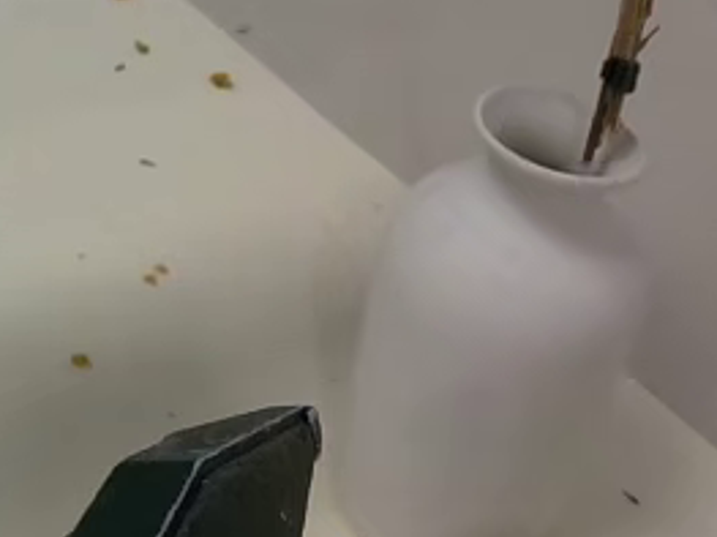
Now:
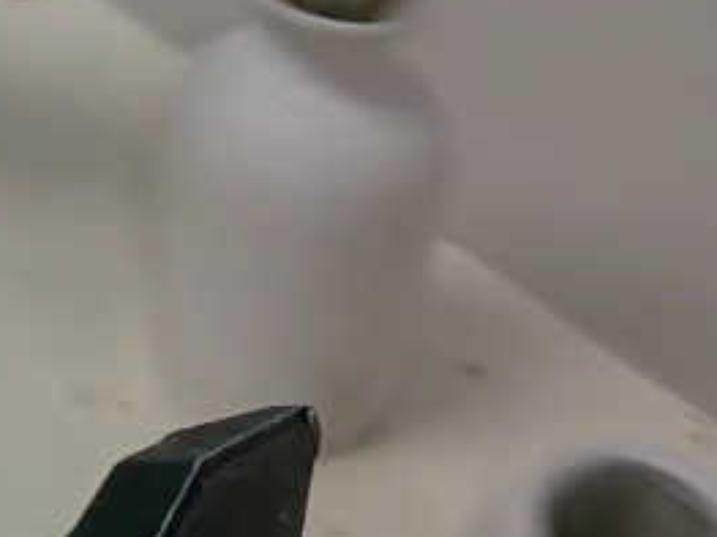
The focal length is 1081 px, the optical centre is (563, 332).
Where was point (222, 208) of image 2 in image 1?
[426, 338]
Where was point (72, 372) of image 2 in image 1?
hidden
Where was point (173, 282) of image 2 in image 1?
[363, 398]
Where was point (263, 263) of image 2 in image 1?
[458, 394]
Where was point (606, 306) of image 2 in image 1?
out of view
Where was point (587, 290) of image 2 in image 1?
out of view
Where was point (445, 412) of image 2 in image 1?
out of view
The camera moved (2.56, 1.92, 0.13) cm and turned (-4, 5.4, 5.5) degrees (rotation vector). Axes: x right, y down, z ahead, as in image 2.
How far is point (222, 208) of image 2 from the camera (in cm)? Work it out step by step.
In image 1: (426, 338)
Lens distortion: small
Without the rotation = (426, 338) rotated by (4, -5.4, -5.5) degrees = (318, 280)
Shift in x = 318 - 222 = 96 px
Pixels from centre = 318 - 563 = -245 px
Depth = (focal length * move right - pixels from centre * move ahead) / shift = (1081 * 2.56 - (-245) * 0.13) / 96 = (2767.36 - (-31.85)) / 96 = 2799.21 / 96 = 29.2 cm
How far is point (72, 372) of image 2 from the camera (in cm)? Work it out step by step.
In image 1: hidden, so can't triangulate
Estimated depth ~ 34.7 cm
